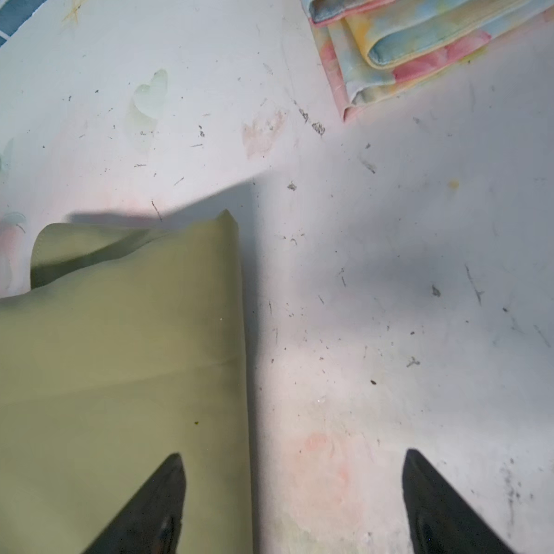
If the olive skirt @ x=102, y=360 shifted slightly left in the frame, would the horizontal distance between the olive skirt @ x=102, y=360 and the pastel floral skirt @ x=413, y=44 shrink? no
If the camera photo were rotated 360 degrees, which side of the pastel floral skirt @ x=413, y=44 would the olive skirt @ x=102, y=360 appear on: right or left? left
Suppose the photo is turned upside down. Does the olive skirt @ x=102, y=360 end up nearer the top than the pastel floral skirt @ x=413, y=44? yes
